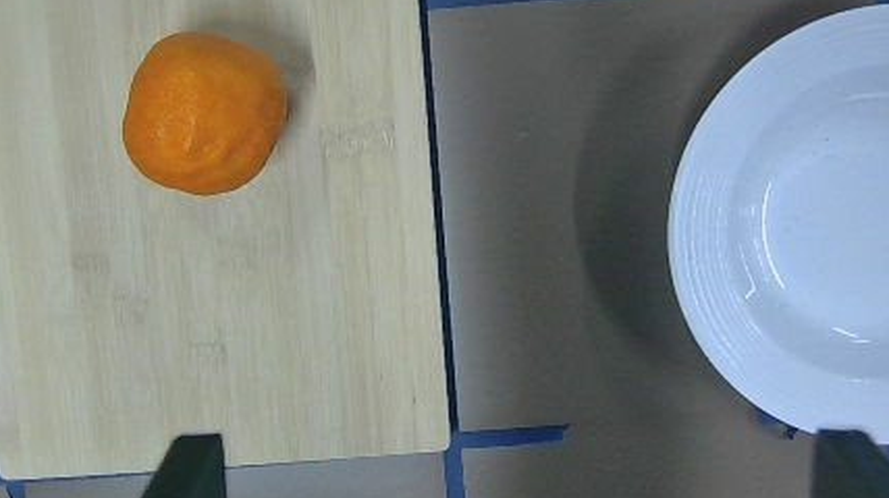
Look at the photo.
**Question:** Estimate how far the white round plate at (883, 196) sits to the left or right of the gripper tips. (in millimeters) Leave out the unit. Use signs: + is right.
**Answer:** 219

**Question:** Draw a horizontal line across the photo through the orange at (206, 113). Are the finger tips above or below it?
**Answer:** below

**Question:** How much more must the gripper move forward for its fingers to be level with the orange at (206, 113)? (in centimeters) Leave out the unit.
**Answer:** 26.3

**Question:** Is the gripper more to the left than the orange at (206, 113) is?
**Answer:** no

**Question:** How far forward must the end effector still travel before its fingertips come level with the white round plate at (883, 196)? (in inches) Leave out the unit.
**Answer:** 13.6

